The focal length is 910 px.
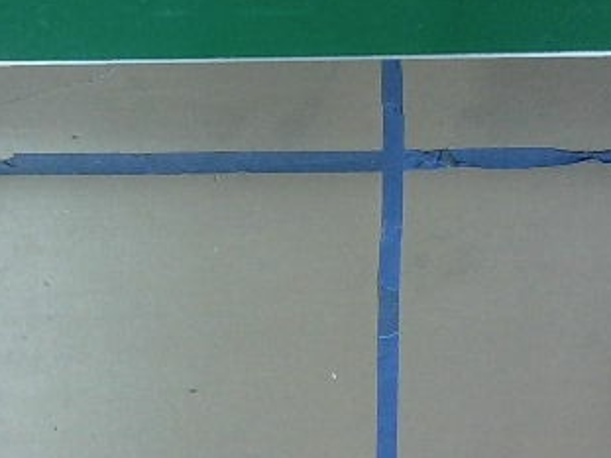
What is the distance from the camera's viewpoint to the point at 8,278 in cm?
41.4

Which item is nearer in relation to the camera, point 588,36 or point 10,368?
point 588,36

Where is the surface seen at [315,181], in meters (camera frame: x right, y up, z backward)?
(0.004, 0.022, -0.418)

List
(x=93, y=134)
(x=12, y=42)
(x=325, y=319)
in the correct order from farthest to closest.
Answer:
(x=325, y=319) > (x=93, y=134) > (x=12, y=42)

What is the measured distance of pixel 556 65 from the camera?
1.373 ft

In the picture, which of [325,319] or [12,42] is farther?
[325,319]

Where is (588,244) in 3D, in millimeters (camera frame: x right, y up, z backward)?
(133, -7, -437)

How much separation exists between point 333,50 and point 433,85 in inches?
3.60

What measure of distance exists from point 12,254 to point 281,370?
13.7 centimetres

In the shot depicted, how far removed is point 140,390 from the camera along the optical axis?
0.43 m

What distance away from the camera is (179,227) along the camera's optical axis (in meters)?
0.42

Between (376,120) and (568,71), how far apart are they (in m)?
0.09

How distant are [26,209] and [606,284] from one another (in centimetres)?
27.4

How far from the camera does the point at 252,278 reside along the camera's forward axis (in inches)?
16.72

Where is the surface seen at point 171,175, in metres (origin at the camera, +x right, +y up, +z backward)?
(-0.061, 0.024, -0.412)

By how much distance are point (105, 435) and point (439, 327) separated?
0.546 ft

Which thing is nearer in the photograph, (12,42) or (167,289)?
(12,42)

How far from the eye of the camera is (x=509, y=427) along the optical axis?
45.1 centimetres

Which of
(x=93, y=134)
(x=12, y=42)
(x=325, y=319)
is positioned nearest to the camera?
(x=12, y=42)

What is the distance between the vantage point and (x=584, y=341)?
0.45 metres

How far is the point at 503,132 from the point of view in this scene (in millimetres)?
422

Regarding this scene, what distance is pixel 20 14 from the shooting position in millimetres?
324

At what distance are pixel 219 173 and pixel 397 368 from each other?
0.13m
